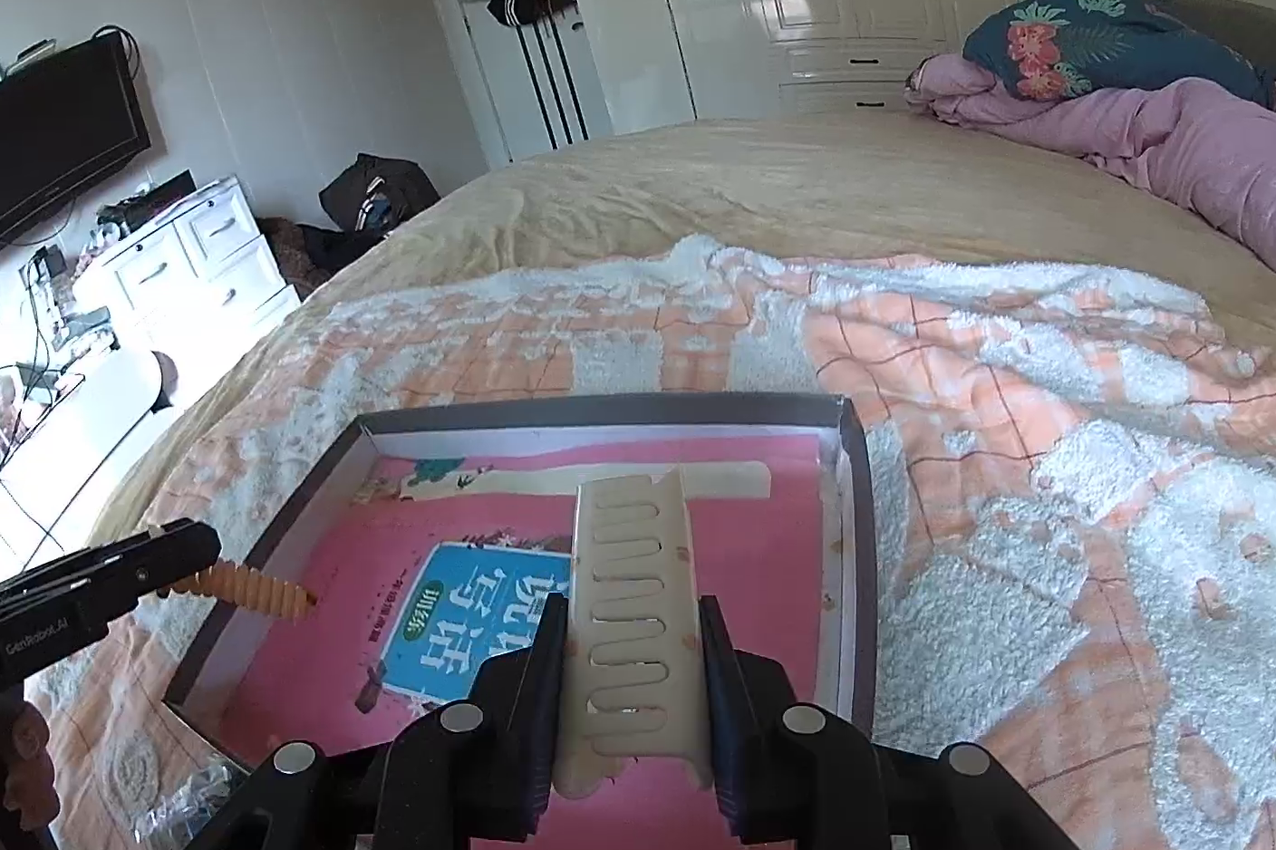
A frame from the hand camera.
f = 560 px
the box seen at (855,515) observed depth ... 21.5 centimeters
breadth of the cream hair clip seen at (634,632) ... 2.5 centimeters
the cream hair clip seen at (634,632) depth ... 10.3 centimeters
